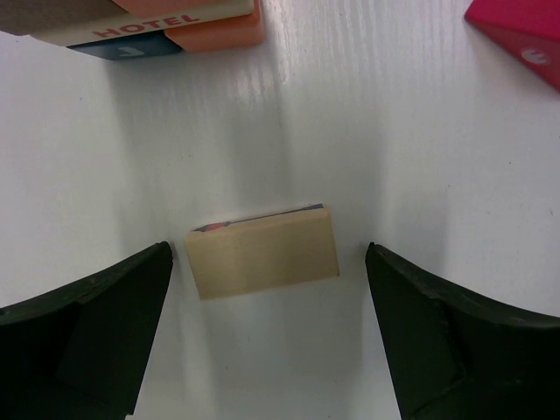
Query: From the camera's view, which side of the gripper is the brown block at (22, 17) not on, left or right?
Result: Right
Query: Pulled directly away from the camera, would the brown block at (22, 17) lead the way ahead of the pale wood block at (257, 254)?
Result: No
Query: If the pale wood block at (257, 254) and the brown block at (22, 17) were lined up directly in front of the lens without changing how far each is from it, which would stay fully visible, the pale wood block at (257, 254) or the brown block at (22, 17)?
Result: The brown block
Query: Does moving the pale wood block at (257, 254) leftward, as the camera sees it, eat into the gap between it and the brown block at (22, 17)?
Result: Yes
